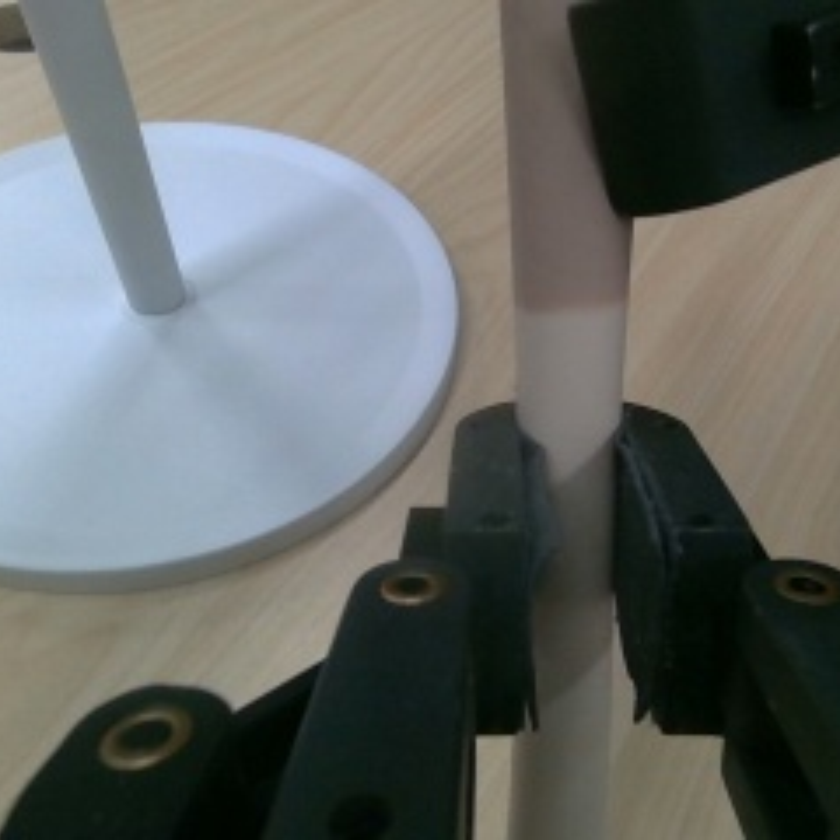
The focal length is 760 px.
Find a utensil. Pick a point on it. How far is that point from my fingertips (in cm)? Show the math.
Where the fingertips would meet: pixel (558, 470), depth ≈ 11.4 cm
Utensil: pixel (572, 334), depth ≈ 8.4 cm
Ahead = object depth - fingertip depth = 8.4 - 11.4 = -3.0 cm
Right of the fingertips ≈ -0.1 cm
Down from the fingertips ≈ -1.7 cm
Total distance = √(ahead² + right² + down²) = √((-3.0)² + (-0.1)² + (-1.7)²) = 3.4 cm
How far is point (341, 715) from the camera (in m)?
0.056
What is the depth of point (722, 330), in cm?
30.3
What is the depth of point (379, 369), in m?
0.258
